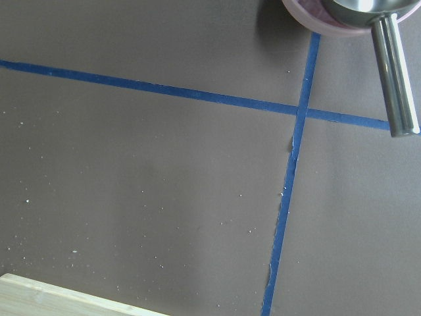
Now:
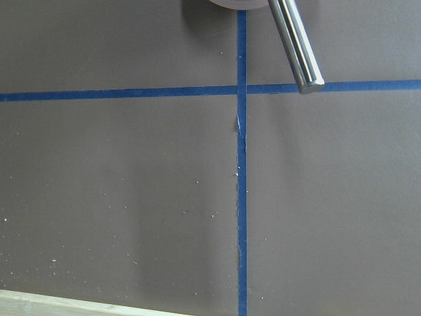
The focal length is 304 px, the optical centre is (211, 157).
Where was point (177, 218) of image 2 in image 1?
[213, 228]
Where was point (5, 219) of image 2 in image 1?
[27, 200]
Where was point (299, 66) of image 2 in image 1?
[398, 110]
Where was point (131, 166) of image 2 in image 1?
[175, 167]
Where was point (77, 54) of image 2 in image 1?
[139, 42]
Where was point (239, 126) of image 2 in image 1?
[293, 147]
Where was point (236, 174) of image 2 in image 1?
[281, 194]
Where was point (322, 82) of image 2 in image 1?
[417, 131]
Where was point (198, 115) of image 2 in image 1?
[253, 129]
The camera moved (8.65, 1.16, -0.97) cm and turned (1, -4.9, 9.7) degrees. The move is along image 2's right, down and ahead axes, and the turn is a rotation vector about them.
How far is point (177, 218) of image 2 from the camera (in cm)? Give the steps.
In image 1: (213, 228)
Lens distortion: small
Without the rotation = (213, 228) rotated by (-1, 4.9, -9.7) degrees = (252, 230)
Parallax in x = 252 - 177 = 75 px
Pixels from centre = 252 - 211 = 41 px
Depth = (focal length * move right - pixels from centre * move ahead) / parallax = (304 * 8.65 - 41 * (-0.97)) / 75 = (2629.6 - (-39.77)) / 75 = 2669.37 / 75 = 35.6 cm
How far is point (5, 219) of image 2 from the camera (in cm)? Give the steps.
In image 1: (27, 200)
Lens distortion: small
Without the rotation = (27, 200) rotated by (-1, 4.9, -9.7) degrees = (70, 230)
Parallax in x = 70 - 5 = 65 px
Pixels from centre = 70 - 211 = -141 px
Depth = (focal length * move right - pixels from centre * move ahead) / parallax = (304 * 8.65 - (-141) * (-0.97)) / 65 = (2629.6 - 136.77) / 65 = 2492.83 / 65 = 38.4 cm
